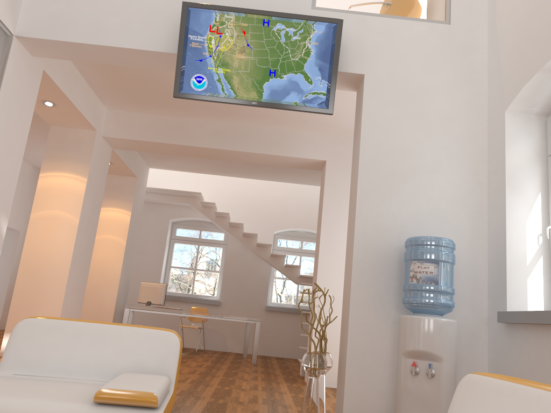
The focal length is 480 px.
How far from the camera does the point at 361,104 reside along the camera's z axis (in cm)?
430

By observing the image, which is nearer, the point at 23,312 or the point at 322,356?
the point at 322,356

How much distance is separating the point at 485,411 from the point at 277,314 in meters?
8.52

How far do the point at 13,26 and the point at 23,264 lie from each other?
3058 millimetres

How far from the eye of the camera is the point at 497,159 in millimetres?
3964

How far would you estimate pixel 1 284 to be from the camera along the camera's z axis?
379 inches

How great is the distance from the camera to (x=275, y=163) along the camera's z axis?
7.03 meters

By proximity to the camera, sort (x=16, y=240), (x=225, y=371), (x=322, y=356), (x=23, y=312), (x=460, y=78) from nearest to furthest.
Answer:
(x=322, y=356) → (x=460, y=78) → (x=23, y=312) → (x=225, y=371) → (x=16, y=240)

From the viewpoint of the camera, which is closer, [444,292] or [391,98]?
[444,292]

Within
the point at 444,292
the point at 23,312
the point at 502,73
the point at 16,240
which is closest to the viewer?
the point at 444,292

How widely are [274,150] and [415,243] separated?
3.45m

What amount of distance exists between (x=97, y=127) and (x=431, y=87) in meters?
4.38

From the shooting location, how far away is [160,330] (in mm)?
2699

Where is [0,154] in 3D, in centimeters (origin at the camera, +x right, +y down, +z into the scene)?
(-244, -47, 424)

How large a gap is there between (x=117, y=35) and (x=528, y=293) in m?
4.05

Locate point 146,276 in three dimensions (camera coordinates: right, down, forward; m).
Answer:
(-2.73, 1.48, 10.12)

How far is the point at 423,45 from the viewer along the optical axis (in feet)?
14.4

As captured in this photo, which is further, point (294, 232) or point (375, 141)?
point (294, 232)

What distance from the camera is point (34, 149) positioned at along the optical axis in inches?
352

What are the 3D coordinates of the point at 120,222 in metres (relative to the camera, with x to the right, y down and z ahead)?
(-2.74, 0.29, 8.42)

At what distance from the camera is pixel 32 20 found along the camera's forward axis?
14.1ft

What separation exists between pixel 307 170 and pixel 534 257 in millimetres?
5176

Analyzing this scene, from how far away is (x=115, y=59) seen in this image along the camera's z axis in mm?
4490
